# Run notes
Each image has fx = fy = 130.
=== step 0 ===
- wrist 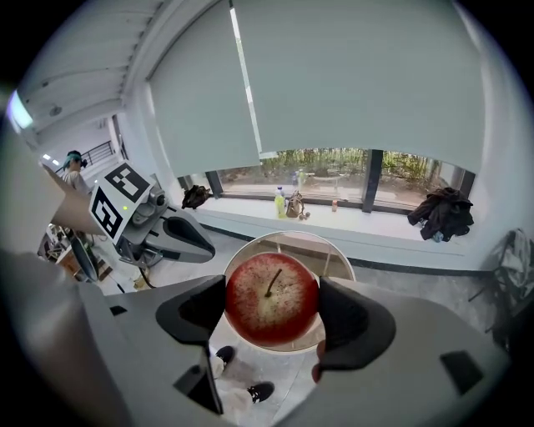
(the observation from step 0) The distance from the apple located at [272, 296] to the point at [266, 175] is 1.37 m.
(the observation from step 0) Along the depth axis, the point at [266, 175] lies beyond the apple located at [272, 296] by 1.27 m.
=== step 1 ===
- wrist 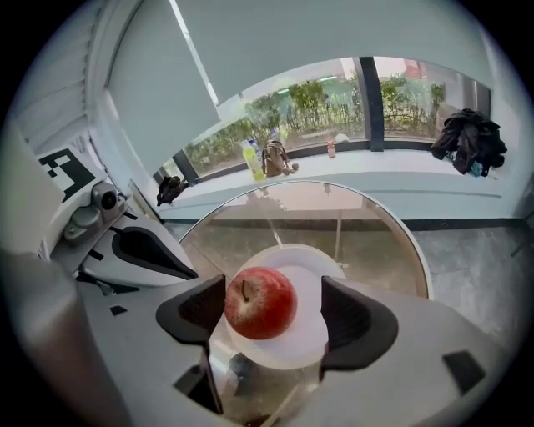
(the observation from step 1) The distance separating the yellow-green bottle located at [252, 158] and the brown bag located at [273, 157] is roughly 0.12 m.
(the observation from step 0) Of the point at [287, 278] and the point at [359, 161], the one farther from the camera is the point at [359, 161].
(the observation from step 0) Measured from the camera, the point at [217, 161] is 1.28 m away.
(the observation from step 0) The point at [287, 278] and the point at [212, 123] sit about 1.46 m from each other.
